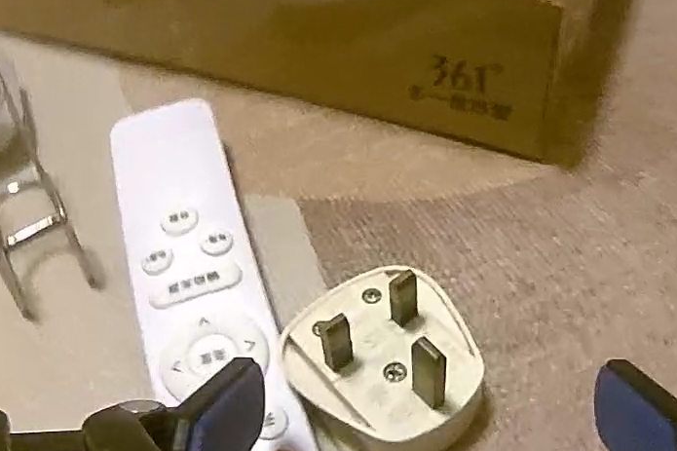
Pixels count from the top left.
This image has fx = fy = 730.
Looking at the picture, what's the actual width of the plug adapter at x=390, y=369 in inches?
1.8
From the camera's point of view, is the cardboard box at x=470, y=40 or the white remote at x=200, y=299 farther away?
cardboard box
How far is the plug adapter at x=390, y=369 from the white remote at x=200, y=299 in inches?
2.4
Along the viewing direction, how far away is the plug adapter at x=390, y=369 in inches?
7.2
